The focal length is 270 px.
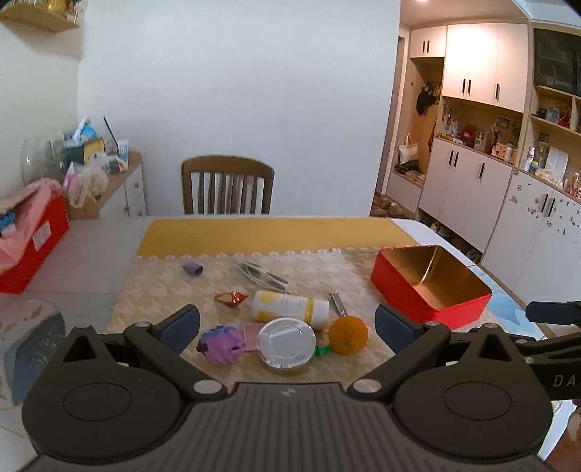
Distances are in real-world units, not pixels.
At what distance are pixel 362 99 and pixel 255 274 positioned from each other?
1200 millimetres

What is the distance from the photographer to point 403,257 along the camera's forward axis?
51.6 centimetres

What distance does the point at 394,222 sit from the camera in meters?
0.765

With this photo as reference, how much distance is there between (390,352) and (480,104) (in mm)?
2501

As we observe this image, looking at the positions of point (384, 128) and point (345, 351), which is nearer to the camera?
point (345, 351)

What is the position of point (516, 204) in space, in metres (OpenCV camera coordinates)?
(1.740, -0.289, 1.514)

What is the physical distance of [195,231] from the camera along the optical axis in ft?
1.949

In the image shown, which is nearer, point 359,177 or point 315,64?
point 315,64

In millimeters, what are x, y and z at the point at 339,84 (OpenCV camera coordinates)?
(255, -788, 1178)

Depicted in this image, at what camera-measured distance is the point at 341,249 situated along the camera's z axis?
59.0 cm

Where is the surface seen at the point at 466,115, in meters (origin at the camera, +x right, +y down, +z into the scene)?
(1.826, -1.303, 2.124)

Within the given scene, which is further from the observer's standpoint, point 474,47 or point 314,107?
point 474,47

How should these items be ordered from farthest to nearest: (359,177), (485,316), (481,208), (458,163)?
(458,163) > (481,208) > (359,177) > (485,316)

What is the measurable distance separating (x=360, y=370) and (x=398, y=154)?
10.420 ft

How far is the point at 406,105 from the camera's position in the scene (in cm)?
270.1

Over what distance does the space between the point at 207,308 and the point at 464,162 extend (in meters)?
2.467

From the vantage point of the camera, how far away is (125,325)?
1.086ft

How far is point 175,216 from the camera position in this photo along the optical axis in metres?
0.649

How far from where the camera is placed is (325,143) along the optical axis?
1.322m

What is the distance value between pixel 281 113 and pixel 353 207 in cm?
69.0

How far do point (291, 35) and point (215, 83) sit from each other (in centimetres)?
42.4

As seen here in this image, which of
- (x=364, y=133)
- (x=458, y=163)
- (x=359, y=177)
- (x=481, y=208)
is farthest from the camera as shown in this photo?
(x=458, y=163)

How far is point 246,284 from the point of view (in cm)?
45.8
